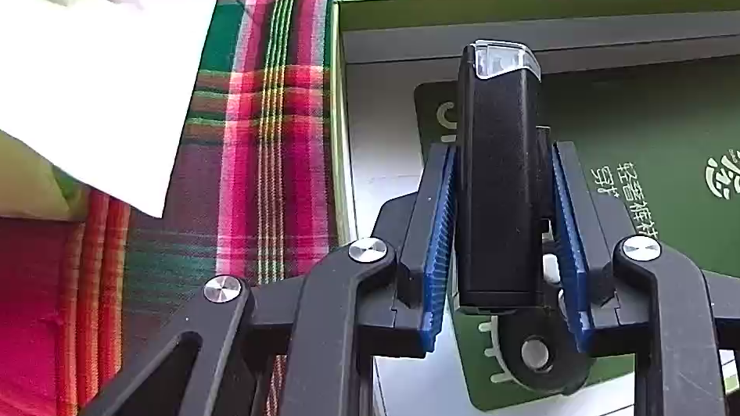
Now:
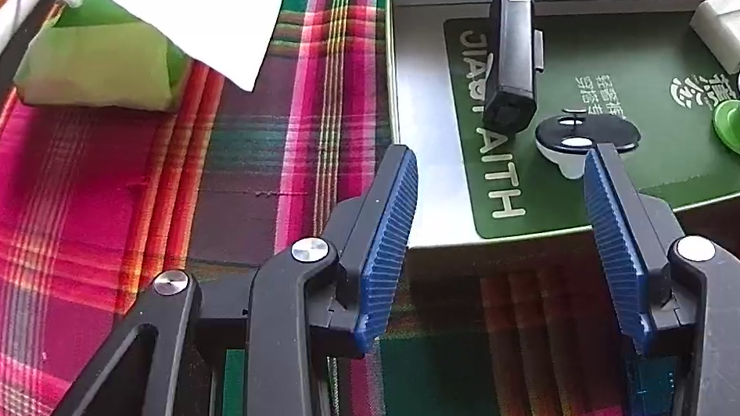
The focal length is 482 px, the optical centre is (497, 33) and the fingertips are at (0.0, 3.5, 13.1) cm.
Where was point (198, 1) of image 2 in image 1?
[96, 67]
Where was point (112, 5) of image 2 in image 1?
out of view
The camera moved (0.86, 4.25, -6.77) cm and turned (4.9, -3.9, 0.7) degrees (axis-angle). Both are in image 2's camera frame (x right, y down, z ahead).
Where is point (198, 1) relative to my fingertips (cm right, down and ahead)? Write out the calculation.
Match in image 1: (96, 67)
Lens distortion: too large to triangulate
Depth ≈ 20.2 cm
Right of the camera ≈ -14.5 cm
Down from the camera ≈ -1.5 cm
From the fingertips = (right, down, depth) - fingertips = (-14.5, -1.5, 20.2) - (0.0, 3.5, 13.1) = (-14.5, -5.0, 7.1) cm
If I closed now, would that point be between the fingertips? no
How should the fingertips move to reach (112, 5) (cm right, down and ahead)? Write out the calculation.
Match in image 1: out of view, so can't triangulate
Depth ≈ 14.9 cm
Right of the camera ≈ -15.6 cm
Down from the camera ≈ -1.1 cm
From the fingertips = (right, down, depth) - fingertips = (-15.6, -1.1, 14.9) - (0.0, 3.5, 13.1) = (-15.6, -4.6, 1.8) cm
If I closed now, would that point be between the fingertips? no
